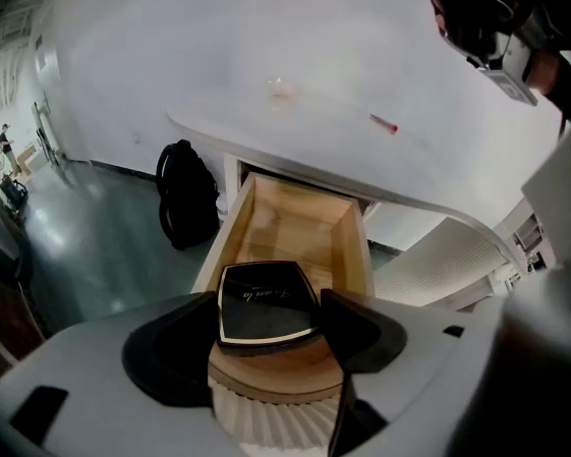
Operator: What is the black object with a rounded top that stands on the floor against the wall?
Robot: A backpack
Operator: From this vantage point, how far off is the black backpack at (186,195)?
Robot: Depth: 64.8 cm.
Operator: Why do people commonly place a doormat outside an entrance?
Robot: A doormat allows people to wipe dirt and moisture from their shoes before entering.
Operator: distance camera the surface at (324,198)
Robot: I'd estimate 31.2 cm.
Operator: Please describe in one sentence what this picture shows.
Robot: A gripper holds a dark item with a pale border over an open wooden compartment beneath a white tabletop, with a bag on the floor nearby.
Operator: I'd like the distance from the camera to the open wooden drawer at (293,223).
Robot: 35.0 cm or so.
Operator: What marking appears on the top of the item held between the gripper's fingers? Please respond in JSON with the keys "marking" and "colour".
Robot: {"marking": "cursive-style lettering", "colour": "gold"}
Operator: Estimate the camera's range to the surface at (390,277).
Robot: 68.6 cm.
